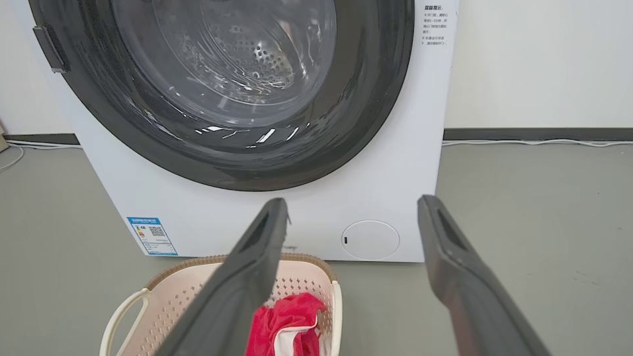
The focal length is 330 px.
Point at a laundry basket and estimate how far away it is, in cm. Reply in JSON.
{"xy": [304, 272], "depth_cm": 53.4}
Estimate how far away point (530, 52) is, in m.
0.852
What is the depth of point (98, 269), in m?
0.722
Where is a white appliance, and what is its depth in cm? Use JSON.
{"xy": [243, 30], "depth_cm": 46.3}
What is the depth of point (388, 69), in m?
0.416
